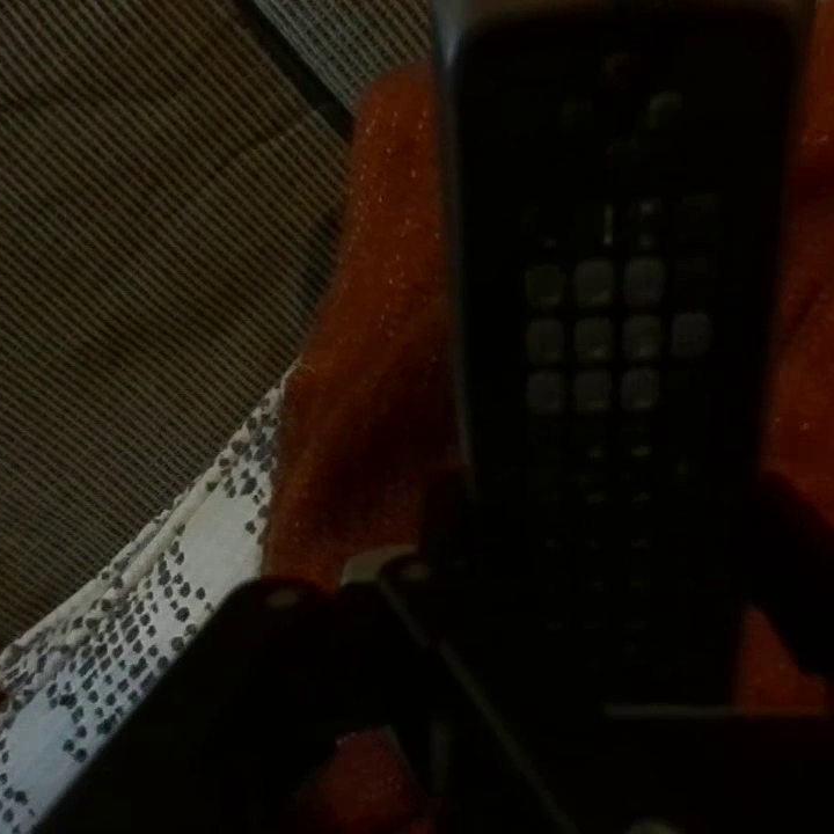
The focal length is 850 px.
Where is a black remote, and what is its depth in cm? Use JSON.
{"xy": [617, 102], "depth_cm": 10.8}
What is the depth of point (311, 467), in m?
0.261
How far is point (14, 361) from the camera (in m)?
0.439
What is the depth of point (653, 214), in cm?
11.6
